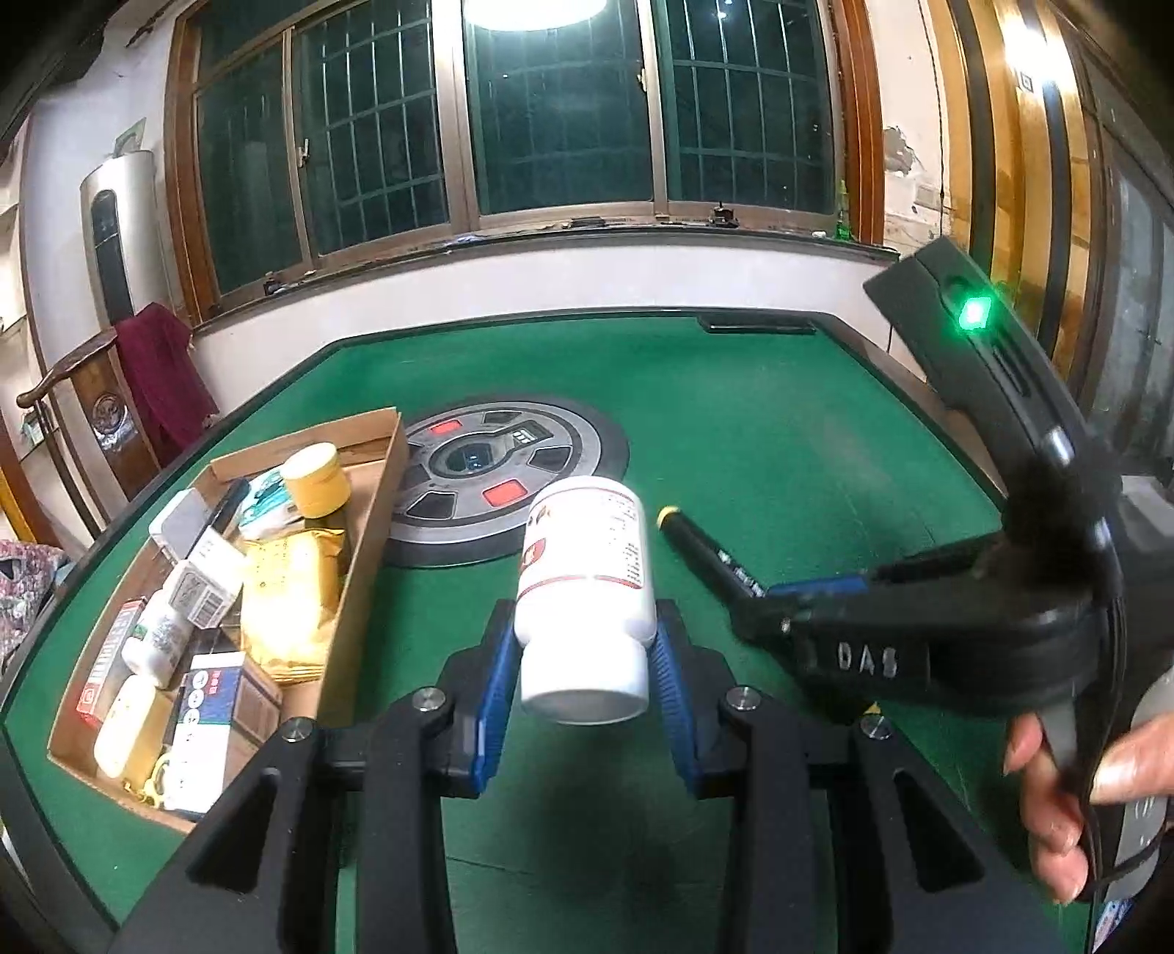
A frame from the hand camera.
What depth would a depth sensor at the camera report for the cardboard tray (inches)? -> Around 12.8 inches
How wide should I open the fingers to get around the white pill bottle near x=585, y=617 (inches)? -> Around 1.3 inches
Depth check: which is nearer the camera, the black marker or the white pill bottle near x=585, y=617? -> The white pill bottle
